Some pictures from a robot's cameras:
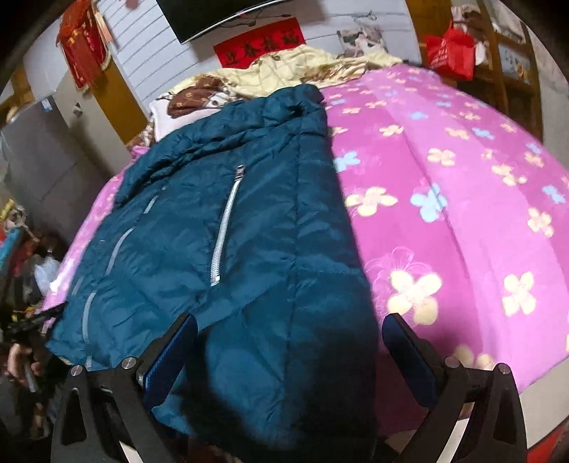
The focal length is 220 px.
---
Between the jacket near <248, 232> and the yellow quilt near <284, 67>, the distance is 1060mm.
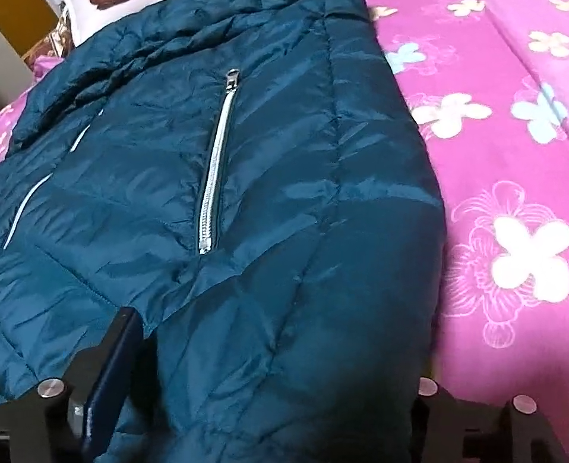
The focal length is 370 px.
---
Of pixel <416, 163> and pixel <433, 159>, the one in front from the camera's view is pixel <416, 163>.
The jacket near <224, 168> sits 185mm from the camera.
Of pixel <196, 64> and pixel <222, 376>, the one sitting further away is pixel <196, 64>.
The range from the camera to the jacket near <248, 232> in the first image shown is 168mm.
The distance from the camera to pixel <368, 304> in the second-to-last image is 114mm.
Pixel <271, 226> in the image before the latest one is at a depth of 160mm.
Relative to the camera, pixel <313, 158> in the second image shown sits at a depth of 153mm.
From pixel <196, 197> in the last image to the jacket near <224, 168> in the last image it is 22mm.
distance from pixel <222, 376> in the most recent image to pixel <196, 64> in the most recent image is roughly 281mm
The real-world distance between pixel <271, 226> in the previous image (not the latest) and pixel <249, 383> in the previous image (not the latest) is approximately 107mm.
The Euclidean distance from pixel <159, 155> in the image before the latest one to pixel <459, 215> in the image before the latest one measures 474mm.
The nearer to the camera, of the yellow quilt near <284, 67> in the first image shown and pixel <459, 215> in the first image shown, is pixel <459, 215> in the first image shown.
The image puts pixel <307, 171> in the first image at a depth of 183mm.
